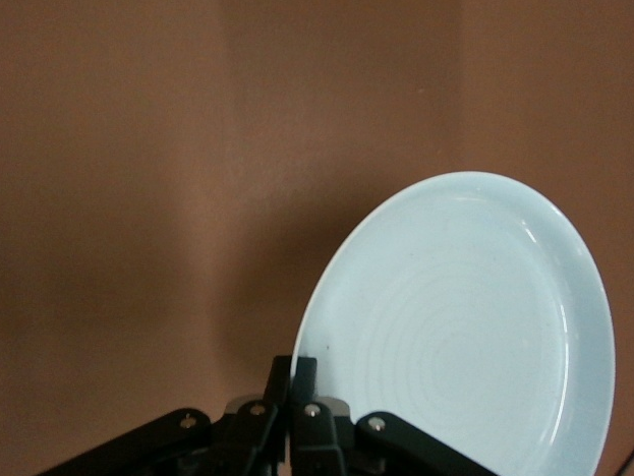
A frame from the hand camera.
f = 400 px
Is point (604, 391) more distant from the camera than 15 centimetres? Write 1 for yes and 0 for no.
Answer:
1
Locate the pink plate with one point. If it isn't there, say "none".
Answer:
none
